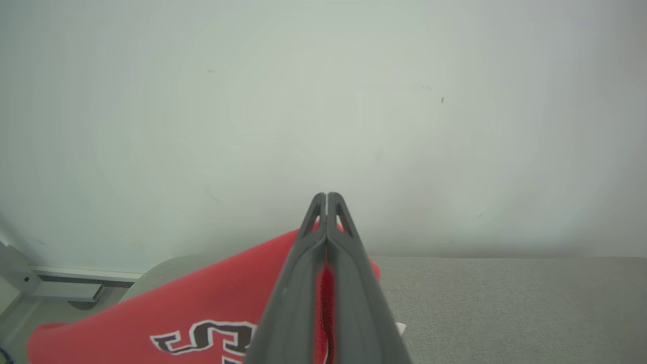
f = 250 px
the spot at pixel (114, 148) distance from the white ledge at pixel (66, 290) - 45.9 cm.
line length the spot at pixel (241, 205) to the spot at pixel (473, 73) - 43.0 cm.
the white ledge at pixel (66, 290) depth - 55.8 cm.
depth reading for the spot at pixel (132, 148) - 39.2 cm.
